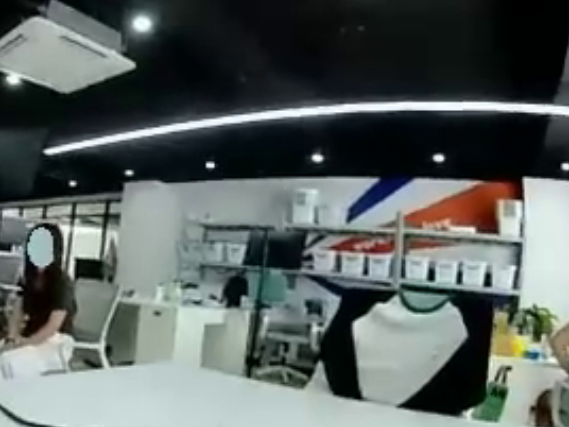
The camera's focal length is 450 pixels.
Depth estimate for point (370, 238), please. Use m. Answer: 5.1
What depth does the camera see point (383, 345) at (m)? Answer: 1.0
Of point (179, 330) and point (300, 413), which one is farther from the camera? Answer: point (179, 330)
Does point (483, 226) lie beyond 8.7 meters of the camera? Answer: no
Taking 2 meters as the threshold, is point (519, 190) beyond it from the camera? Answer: yes
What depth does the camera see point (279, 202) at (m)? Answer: 5.7
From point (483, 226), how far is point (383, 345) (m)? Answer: 4.2
